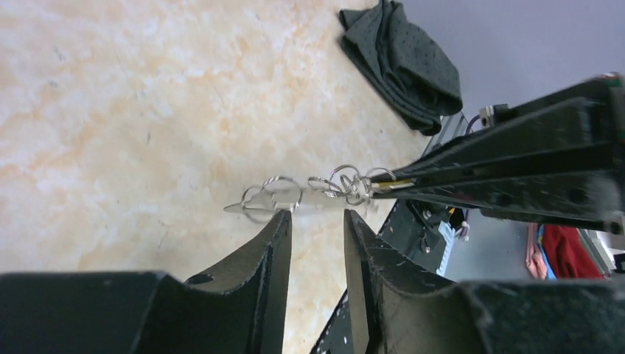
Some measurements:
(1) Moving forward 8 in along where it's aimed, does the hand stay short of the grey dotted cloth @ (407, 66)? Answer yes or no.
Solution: Yes.
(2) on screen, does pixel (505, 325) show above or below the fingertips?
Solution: Below.
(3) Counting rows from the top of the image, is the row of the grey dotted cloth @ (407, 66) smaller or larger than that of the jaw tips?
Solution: Smaller.
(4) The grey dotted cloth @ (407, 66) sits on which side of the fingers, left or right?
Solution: Right.
